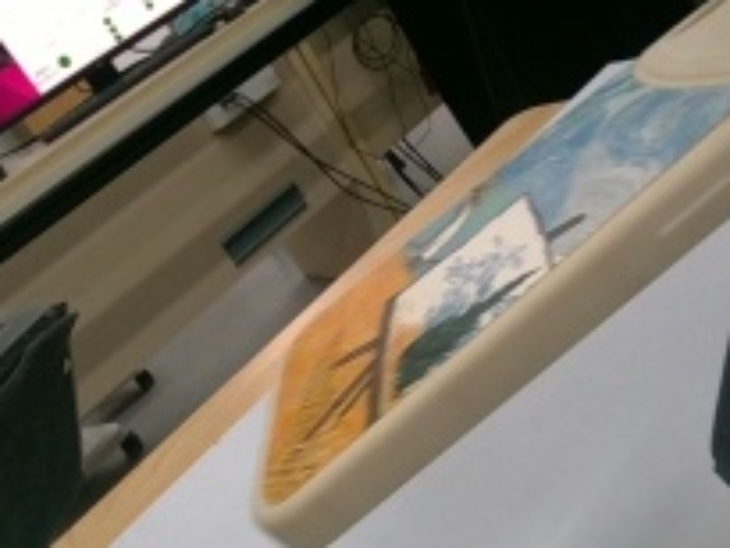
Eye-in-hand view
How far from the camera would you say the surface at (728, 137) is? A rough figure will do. 5 inches
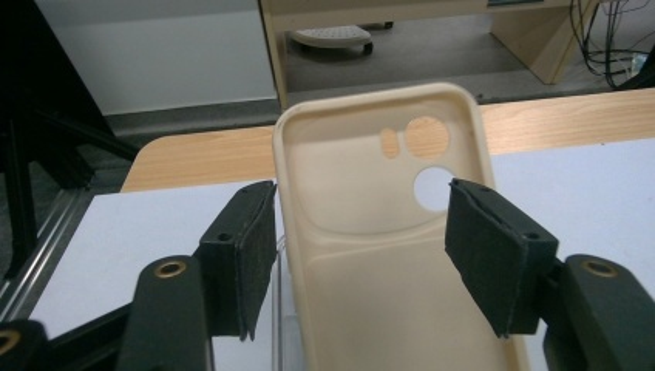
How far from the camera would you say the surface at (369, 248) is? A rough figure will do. 5 inches
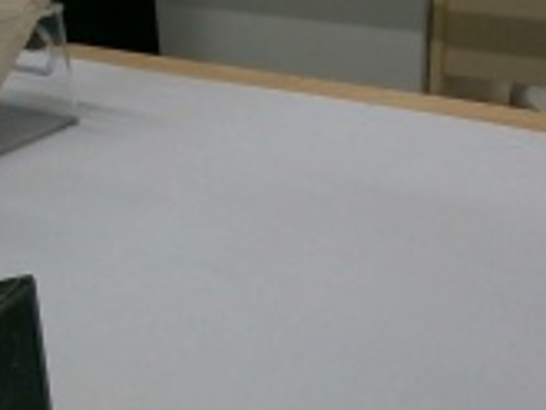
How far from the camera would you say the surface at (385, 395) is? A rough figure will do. 9 inches
